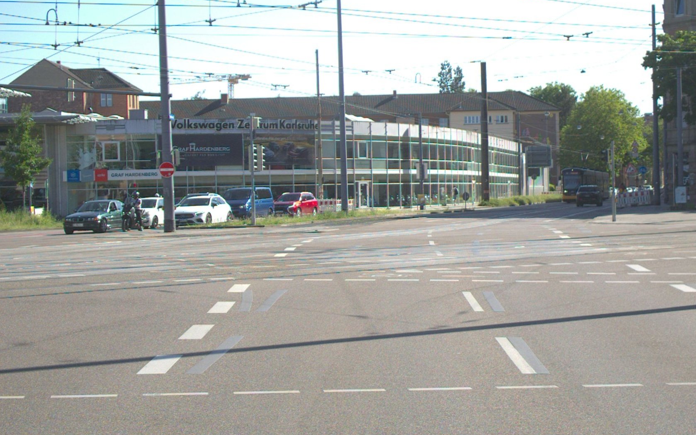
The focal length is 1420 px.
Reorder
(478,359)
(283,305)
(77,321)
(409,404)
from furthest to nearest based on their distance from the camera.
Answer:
(283,305), (77,321), (478,359), (409,404)

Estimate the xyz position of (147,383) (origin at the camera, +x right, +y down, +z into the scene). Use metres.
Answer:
(-1.67, 1.38, 11.86)

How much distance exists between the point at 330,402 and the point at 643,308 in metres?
9.21

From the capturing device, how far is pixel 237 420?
9.79m

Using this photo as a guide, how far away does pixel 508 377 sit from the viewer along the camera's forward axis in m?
12.1

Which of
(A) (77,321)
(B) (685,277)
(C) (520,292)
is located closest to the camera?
(A) (77,321)

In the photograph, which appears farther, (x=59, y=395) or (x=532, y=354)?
(x=532, y=354)

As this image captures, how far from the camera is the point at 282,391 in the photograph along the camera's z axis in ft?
37.1

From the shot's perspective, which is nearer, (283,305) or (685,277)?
(283,305)

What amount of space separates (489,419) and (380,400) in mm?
1242

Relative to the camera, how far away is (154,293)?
20.8 m

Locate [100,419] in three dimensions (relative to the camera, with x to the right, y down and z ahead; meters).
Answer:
(-1.73, 1.40, 9.91)

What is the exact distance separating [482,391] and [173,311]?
25.6 ft

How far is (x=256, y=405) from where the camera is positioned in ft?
34.6

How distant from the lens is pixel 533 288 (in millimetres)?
21956

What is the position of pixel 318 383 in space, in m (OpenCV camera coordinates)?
(-0.25, 1.37, 11.78)

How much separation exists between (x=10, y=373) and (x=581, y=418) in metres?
5.17

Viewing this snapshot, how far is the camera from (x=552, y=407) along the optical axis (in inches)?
411

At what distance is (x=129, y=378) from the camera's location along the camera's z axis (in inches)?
476

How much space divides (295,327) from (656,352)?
437 cm

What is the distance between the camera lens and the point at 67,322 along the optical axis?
17100 mm

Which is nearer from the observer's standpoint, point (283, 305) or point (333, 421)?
point (333, 421)

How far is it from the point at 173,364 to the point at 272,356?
1103mm
